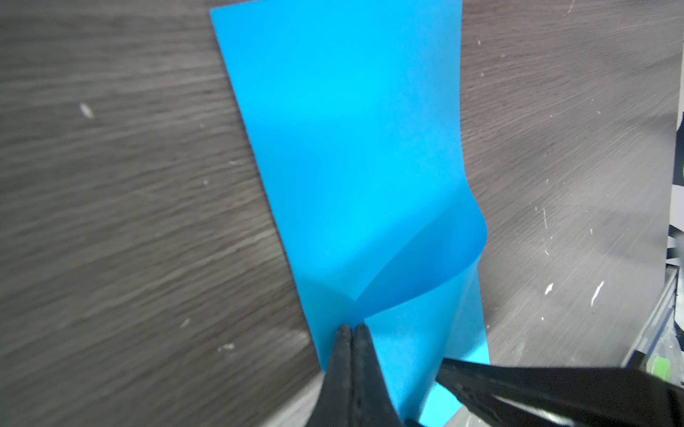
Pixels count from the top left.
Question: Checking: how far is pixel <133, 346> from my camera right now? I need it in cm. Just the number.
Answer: 6.5

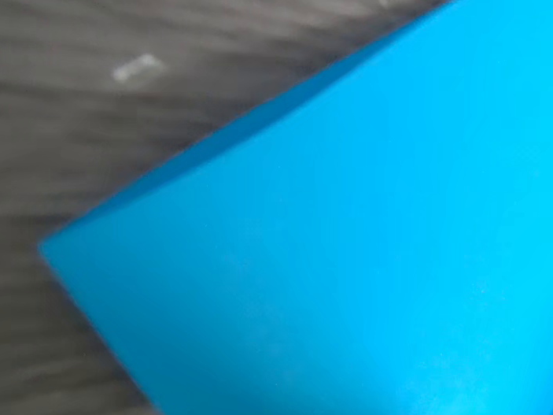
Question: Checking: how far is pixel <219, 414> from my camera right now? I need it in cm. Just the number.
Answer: 7.0

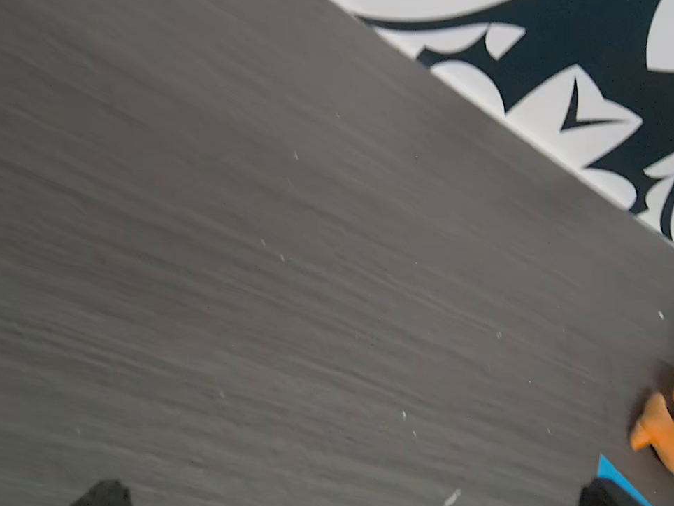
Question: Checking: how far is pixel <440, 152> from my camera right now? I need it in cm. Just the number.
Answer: 42.2

